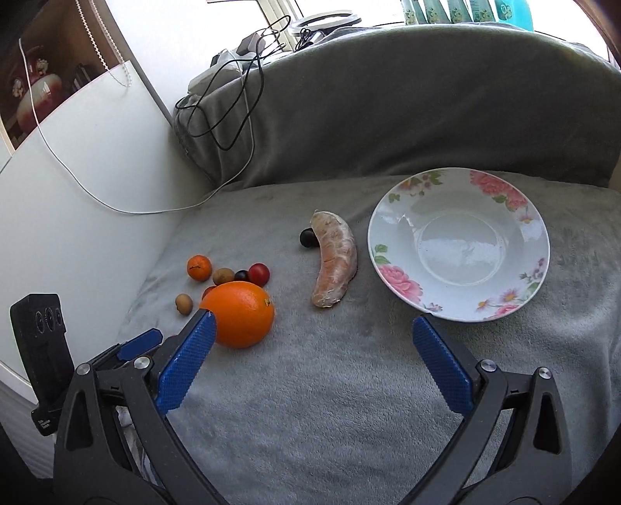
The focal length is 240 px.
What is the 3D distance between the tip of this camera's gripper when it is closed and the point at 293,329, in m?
0.101

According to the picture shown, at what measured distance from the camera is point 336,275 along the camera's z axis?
0.217 m

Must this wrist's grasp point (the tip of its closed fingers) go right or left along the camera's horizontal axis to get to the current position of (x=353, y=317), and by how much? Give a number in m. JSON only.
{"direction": "right", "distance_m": 0.036}

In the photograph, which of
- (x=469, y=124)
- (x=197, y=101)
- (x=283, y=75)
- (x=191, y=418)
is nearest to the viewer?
(x=191, y=418)

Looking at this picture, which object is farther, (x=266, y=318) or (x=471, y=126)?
(x=471, y=126)

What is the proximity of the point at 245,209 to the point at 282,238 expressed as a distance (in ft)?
0.392

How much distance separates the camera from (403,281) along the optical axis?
0.182 metres

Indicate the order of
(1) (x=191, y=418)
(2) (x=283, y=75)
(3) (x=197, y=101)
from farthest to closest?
1. (3) (x=197, y=101)
2. (2) (x=283, y=75)
3. (1) (x=191, y=418)

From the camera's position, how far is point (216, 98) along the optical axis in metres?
0.331

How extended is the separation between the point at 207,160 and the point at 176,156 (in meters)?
0.079

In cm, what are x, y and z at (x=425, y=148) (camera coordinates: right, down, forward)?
(15.7, -13.3, 28.3)

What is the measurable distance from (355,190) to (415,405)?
26.2 cm

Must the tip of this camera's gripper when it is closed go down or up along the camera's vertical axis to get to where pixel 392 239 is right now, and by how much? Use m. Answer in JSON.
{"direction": "up", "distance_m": 0.042}

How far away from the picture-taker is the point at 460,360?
66 millimetres

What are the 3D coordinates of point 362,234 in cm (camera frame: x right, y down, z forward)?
(5.6, -1.2, 26.1)

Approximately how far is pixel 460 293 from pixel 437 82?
238 mm

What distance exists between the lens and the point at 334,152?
347 mm

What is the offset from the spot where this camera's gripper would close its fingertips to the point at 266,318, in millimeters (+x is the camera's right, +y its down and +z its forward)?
(-41, 29, 75)

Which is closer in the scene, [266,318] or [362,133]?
[266,318]

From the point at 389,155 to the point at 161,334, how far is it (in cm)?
37.3

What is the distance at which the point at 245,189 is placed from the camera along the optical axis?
1.423 ft

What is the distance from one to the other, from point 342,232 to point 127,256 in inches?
15.92

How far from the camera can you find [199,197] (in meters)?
0.504

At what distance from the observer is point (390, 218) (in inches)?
9.11

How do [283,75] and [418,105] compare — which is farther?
[283,75]

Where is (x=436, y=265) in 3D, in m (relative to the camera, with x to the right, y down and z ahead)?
(0.115, 0.019, 0.199)

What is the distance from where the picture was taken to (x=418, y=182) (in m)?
0.240
